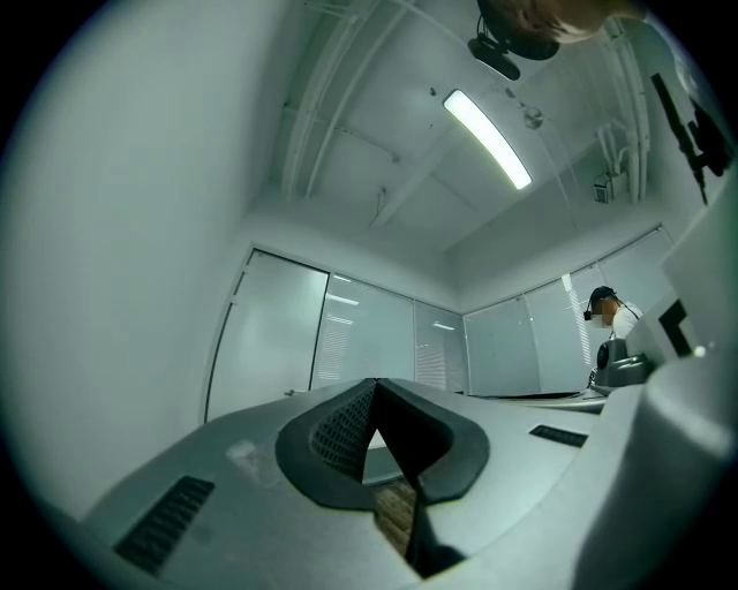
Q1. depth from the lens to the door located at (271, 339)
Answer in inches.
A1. 58.2

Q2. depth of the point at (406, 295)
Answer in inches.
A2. 99.8

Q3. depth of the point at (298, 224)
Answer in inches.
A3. 80.2

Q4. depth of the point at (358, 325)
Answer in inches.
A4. 78.2

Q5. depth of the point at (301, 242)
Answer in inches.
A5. 77.9

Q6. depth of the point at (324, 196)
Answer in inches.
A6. 96.1

